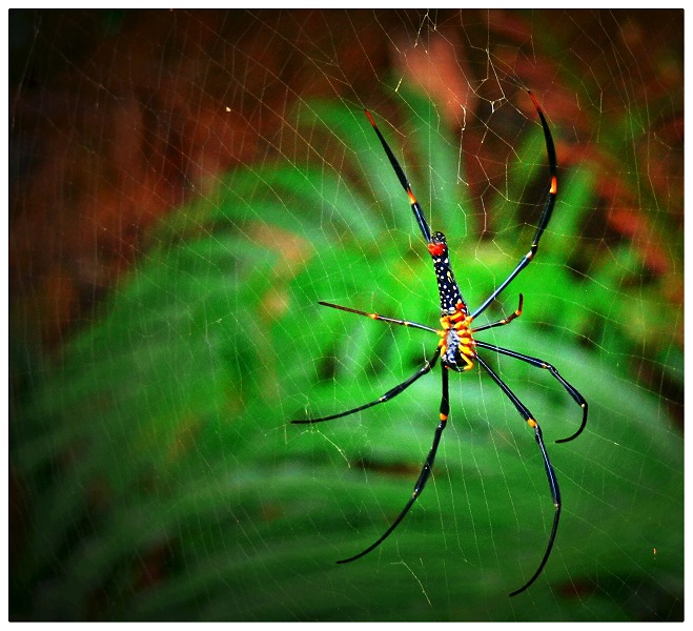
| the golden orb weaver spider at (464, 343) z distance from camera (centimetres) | 26.3 |
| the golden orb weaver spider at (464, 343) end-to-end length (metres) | 0.140 |
